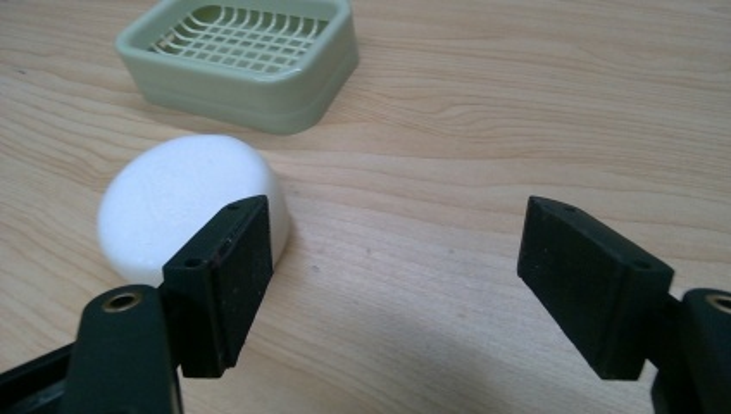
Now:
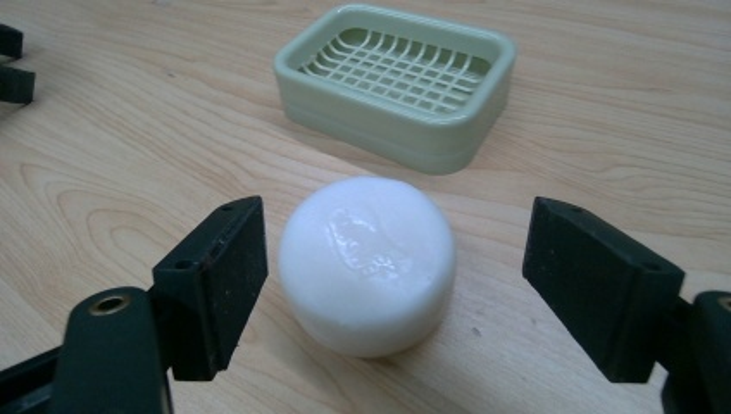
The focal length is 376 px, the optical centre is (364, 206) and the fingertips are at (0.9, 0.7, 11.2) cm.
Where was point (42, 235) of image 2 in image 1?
out of view
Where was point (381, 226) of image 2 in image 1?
[197, 179]
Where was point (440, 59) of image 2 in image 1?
[290, 27]
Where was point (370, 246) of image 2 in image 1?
[183, 198]
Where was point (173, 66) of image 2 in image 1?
[24, 63]
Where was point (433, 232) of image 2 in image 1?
[250, 178]
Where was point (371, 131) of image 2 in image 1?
[218, 100]
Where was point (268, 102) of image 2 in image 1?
[127, 88]
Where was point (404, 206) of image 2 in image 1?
[222, 157]
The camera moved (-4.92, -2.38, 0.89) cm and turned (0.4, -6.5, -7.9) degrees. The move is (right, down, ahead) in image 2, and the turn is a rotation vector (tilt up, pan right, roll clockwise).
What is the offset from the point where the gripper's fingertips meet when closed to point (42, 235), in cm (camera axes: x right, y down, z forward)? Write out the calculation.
Match in image 1: out of view, so can't triangulate
Depth by eye ≈ 19.4 cm
Right of the camera ≈ -16.8 cm
Down from the camera ≈ 1.5 cm
Offset = (right, down, depth) - fingertips = (-16.8, 1.5, 19.4) - (0.9, 0.7, 11.2) = (-17.7, 0.8, 8.2) cm
Between the fingers? no
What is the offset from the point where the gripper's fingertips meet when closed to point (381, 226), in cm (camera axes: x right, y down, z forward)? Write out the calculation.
Match in image 1: (197, 179)
Lens distortion: small
With the camera's turn undone = (197, 179) rotated by (-0.4, 6.5, 7.9) degrees = (251, 164)
Shift in x = 251 - 381 = -130 px
Pixels from centre = 251 - 364 = -113 px
Depth = (focal length * move right - pixels from centre * move ahead) / shift = (376 * (-4.92) - (-113) * 0.89) / (-130) = (-1849.92 - (-100.57)) / (-130) = -1749.35 / (-130) = 13.5 cm
Right of the camera = (x - centre x) * depth / focal length = (381 - 364) * 13.5 / 376 = 0.6 cm
Down from the camera = (y - centre y) * depth / focal length = (226 - 206) * 13.5 / 376 = 0.7 cm
Offset = (right, down, depth) - fingertips = (0.6, 0.7, 13.5) - (0.9, 0.7, 11.2) = (-0.3, 0.0, 2.3) cm
Between the fingers? no
